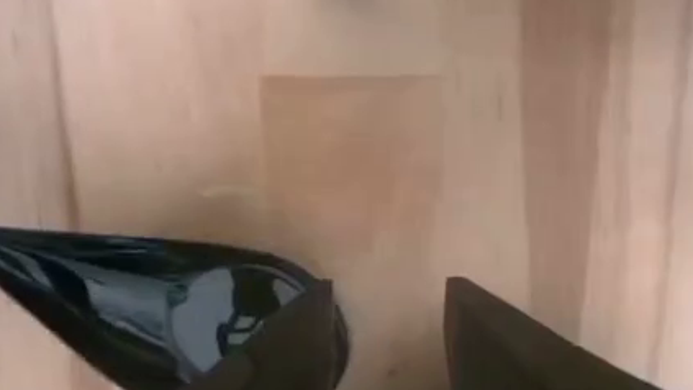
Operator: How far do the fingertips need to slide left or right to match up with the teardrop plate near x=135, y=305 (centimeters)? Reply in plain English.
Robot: Relative to the jaws, the side-to-side position of the teardrop plate near x=135, y=305 is 5.7 centimeters to the left.
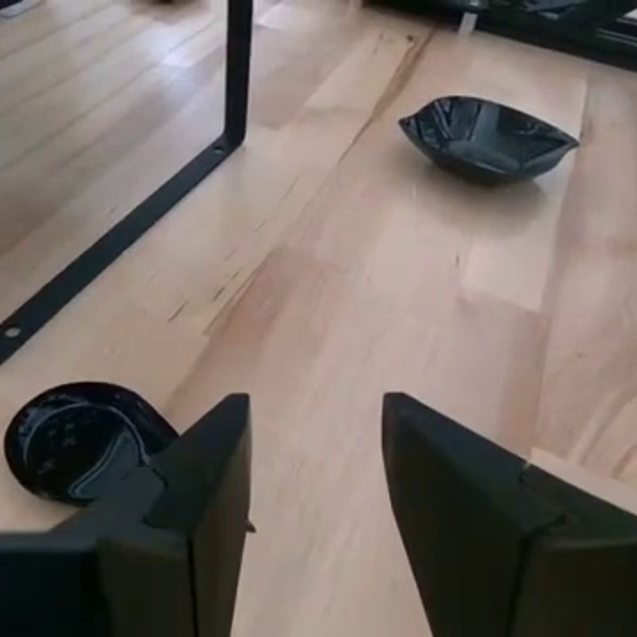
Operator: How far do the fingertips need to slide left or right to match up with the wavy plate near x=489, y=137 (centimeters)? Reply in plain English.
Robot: Relative to the jaws, the side-to-side position of the wavy plate near x=489, y=137 is 12.9 centimeters to the right.
